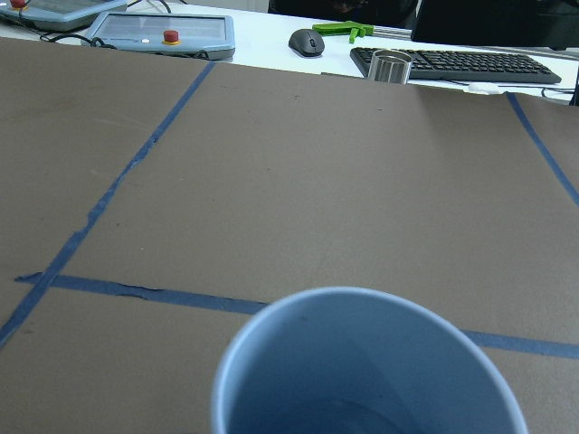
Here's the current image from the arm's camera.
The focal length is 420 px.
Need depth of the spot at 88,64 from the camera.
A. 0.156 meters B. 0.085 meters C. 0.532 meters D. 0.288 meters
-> C.
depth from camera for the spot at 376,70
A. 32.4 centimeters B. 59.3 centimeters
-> B.
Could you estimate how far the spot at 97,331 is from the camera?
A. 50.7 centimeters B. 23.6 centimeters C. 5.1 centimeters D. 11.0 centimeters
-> B.
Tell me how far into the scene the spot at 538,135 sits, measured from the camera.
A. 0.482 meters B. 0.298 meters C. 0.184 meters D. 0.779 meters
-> A.
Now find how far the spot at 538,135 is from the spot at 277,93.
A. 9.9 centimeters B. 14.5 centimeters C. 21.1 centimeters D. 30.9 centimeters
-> D.
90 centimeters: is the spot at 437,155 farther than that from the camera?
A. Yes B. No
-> B.
